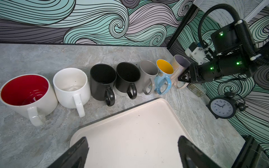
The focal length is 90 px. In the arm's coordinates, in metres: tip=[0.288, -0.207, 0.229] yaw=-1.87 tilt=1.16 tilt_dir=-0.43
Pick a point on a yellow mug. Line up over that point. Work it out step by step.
Yellow mug: at (165, 67)
Spot straight below the gripper: (107, 158)
Gap right in the image ≈ 0.203 m
Gap up in the image ≈ 0.318 m
Image right, in the arm's axes = (cos(yaw), sin(yaw)) = (cos(-1.87), sin(-1.87)) = (-0.295, -0.956)
Image up, in the arm's axes = (-sin(yaw), cos(yaw)) = (0.956, -0.295)
Move = gap right × image right + gap up × image up = 0.203 × (-0.295, -0.956) + 0.318 × (0.956, -0.295) = (0.244, -0.288) m
New position = tip + move = (0.288, -0.207) + (0.244, -0.288) = (0.532, -0.495) m
Length of the move = √(0.244² + (-0.288)²) = 0.377 m
Already lined up (within 0.02 m)? 0.377 ≥ 0.02, so no
